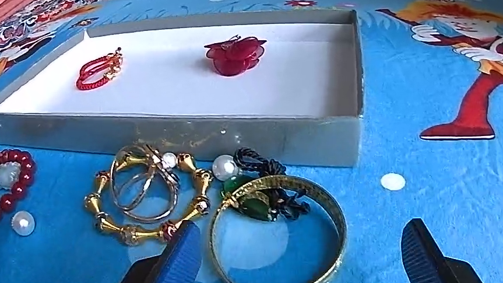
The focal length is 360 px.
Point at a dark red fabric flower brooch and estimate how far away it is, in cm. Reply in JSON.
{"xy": [235, 56], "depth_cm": 26.2}
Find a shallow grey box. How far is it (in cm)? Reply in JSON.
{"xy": [329, 140], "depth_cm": 17.8}
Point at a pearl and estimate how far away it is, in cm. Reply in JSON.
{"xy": [22, 222], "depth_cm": 14.6}
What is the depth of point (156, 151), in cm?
18.9
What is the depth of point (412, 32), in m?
0.349
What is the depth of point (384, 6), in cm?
42.2
